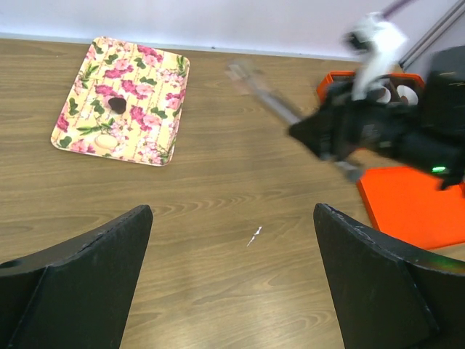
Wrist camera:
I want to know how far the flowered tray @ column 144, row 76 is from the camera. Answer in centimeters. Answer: 61.2 centimeters
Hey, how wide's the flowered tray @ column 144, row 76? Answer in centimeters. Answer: 21.4 centimeters
